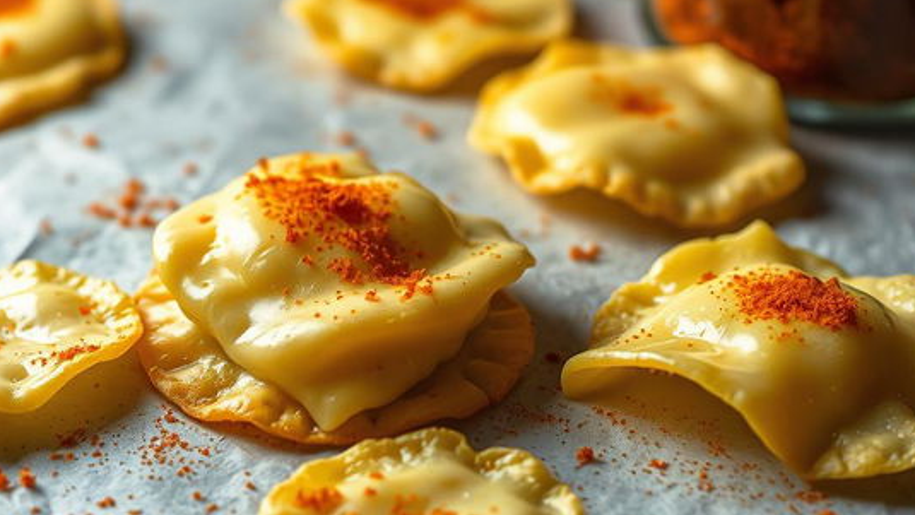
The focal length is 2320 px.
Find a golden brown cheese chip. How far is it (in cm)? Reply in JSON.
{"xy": [283, 416], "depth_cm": 37.5}
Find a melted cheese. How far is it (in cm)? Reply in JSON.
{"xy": [336, 284], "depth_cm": 38.0}
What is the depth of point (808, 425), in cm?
36.7
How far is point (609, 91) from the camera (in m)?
0.43
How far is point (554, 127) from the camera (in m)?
0.43
